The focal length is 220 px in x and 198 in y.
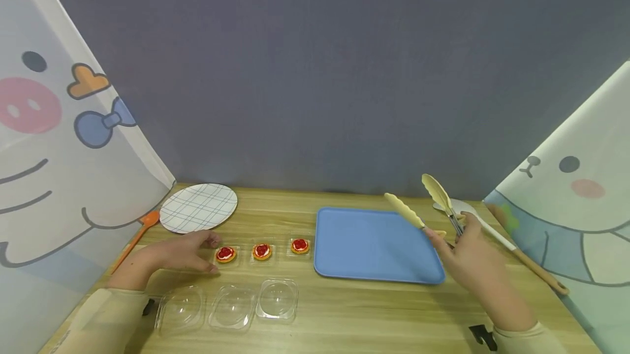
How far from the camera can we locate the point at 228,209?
623 millimetres

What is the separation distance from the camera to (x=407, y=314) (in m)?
0.443

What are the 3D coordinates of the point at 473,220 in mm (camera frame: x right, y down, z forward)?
(282, 88, 399)

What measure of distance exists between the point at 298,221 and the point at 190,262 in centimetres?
27.2

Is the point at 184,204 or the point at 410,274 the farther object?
the point at 184,204

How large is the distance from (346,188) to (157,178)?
0.565 meters

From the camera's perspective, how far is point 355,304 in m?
0.452

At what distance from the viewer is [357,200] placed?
0.713 meters

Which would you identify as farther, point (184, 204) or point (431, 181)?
point (184, 204)

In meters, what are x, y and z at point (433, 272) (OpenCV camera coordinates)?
(0.271, 0.247, 0.514)

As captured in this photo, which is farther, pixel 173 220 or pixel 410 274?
pixel 173 220

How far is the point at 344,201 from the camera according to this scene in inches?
27.66

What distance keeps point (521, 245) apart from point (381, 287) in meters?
0.444

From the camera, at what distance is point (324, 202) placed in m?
0.690

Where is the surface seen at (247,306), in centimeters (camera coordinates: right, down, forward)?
(-13.4, 27.8, 43.0)

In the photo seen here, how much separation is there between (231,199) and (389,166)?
0.559 m

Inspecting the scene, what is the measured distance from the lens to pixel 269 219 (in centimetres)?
61.6

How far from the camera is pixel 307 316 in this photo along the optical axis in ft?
1.417

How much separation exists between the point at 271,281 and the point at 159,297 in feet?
0.699

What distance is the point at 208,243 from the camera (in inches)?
20.50

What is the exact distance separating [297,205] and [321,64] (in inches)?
21.07
